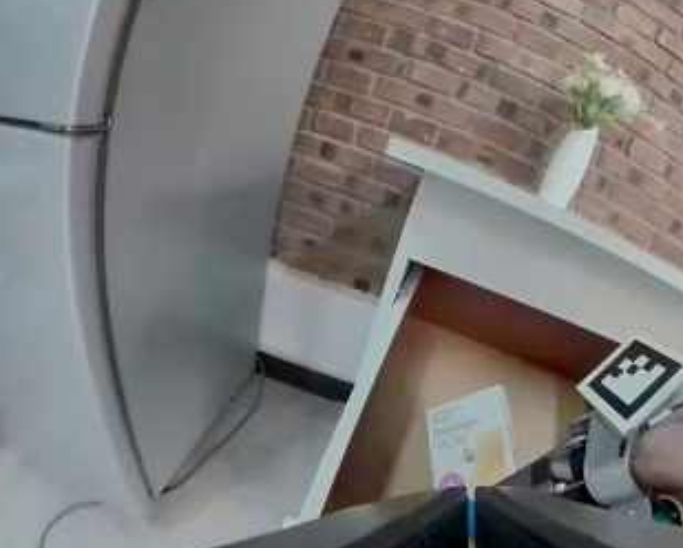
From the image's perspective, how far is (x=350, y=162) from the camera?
850mm

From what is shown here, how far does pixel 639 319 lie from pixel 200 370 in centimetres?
79.8

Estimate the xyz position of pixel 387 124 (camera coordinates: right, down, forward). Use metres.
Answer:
(0.093, -0.357, 0.793)

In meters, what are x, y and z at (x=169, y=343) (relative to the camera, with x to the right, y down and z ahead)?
(-0.310, 0.112, 0.607)

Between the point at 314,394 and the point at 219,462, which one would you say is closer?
the point at 219,462

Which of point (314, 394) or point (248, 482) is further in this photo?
point (314, 394)

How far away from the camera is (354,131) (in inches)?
32.46

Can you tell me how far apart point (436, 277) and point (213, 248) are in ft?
1.491

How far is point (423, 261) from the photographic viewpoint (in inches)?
11.68

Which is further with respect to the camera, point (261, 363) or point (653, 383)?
point (261, 363)

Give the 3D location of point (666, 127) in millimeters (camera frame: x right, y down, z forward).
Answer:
(738, -413, 546)

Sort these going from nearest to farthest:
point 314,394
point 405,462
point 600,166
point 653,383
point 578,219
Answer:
point 653,383
point 578,219
point 405,462
point 600,166
point 314,394

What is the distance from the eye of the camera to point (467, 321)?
0.399 metres

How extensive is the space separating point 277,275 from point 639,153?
0.995 m

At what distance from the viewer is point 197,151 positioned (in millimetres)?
525

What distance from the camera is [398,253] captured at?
303 mm

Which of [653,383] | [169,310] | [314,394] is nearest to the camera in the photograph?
[653,383]

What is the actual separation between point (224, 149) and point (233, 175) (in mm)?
66

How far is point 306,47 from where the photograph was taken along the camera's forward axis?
2.178ft

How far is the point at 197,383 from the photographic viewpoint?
0.741 m

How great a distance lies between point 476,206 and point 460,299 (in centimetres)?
15.7

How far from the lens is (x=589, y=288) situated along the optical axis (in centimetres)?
23.9

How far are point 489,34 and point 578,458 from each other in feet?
2.813
